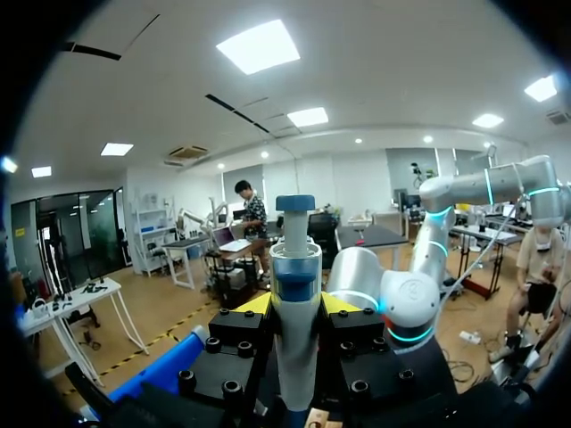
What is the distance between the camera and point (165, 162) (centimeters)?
about 355.4 cm
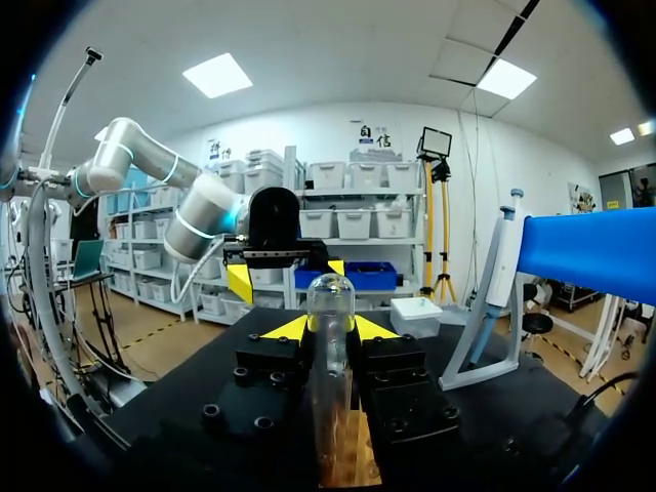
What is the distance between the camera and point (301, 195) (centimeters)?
about 180.4 cm
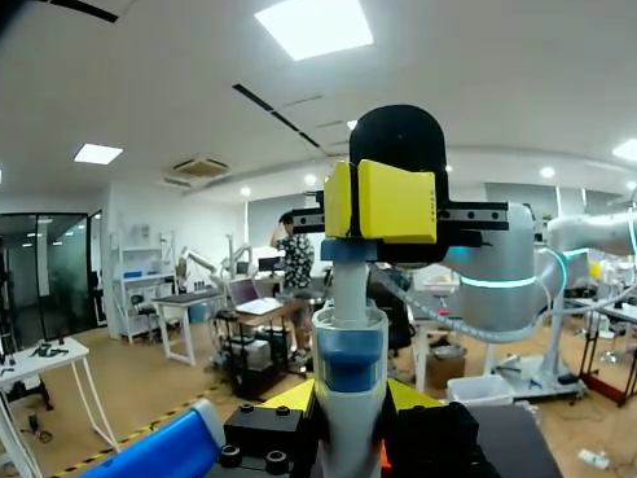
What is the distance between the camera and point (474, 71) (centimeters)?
about 167.3 cm
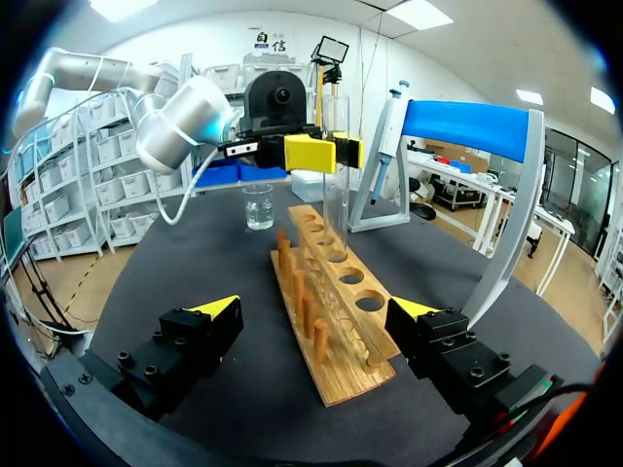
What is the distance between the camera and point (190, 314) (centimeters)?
about 6.6 cm
